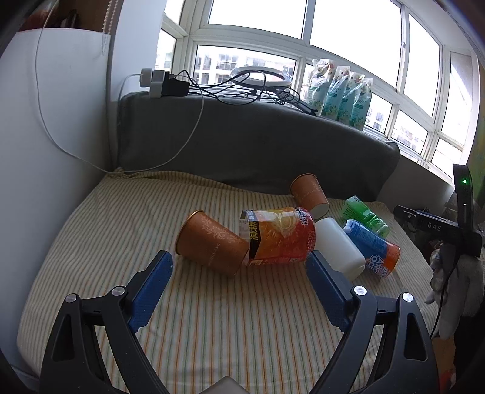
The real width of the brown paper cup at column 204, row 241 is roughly 2.2 in.
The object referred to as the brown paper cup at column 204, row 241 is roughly 3.3 in long.
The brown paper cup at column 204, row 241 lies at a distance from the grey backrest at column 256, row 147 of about 11.0 in.
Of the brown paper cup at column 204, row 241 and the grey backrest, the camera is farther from the grey backrest.
